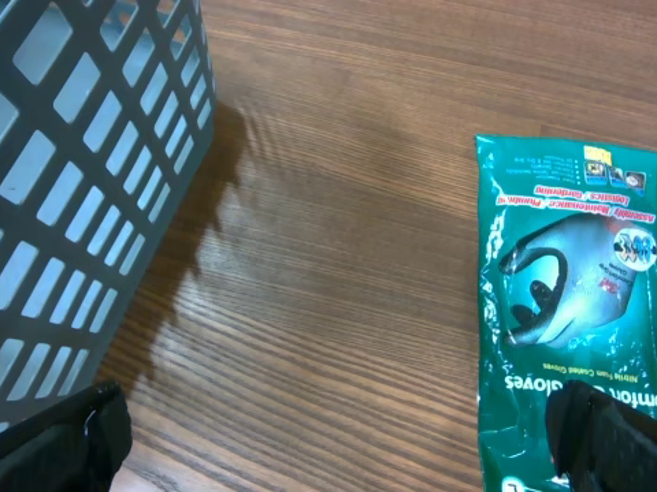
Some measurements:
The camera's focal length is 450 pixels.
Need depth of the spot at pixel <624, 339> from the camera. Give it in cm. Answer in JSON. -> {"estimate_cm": 28.2}
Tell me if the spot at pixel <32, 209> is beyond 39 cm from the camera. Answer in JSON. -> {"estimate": false}
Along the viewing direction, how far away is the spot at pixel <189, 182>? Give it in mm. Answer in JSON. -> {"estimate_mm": 323}
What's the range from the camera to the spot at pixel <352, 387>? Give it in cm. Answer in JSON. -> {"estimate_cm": 29.2}
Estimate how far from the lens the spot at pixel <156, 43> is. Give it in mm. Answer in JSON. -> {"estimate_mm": 215}
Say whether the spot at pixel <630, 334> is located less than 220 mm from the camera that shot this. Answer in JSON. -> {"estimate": false}
